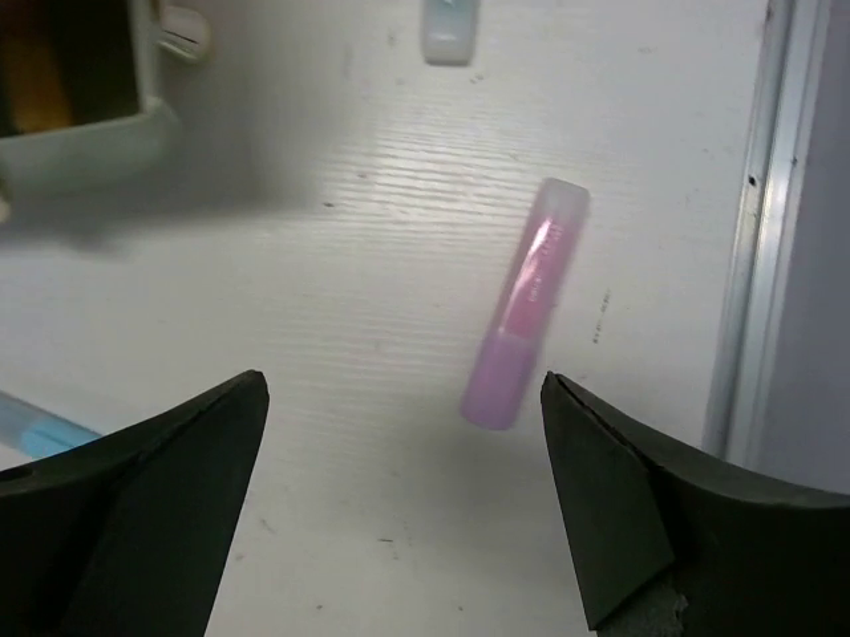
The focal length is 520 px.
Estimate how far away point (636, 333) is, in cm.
24.5
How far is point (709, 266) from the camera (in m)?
0.238
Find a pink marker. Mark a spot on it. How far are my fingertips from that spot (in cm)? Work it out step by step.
Where the fingertips would meet: at (403, 384), depth ≈ 14.9 cm
Pink marker: at (521, 305), depth ≈ 23.9 cm
Ahead = object depth − fingertip depth = 23.9 − 14.9 = 9.0 cm
Right of the fingertips ≈ 5.0 cm
Down from the fingertips ≈ -2.6 cm
Total distance = √(ahead² + right² + down²) = √(9.0² + 5.0² + (-2.6)²) = 10.6 cm
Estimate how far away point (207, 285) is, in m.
0.270
